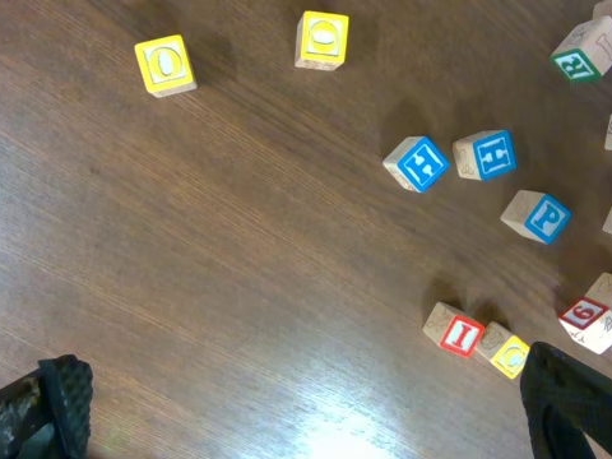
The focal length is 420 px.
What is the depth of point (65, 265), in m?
0.308
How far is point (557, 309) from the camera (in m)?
0.373
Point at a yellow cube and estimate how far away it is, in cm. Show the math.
Pixel: (323, 29)
Opposite edges: (298, 39), (346, 43)
Size in the image = √((346 - 298)² + (43 - 39)²) = 48 px
Physical size ≈ 3.2 cm
Distance from the camera = focal length · physical size / size in the image = 420 · 3.2 / 48 = 28.0 cm
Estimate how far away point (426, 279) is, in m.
0.350
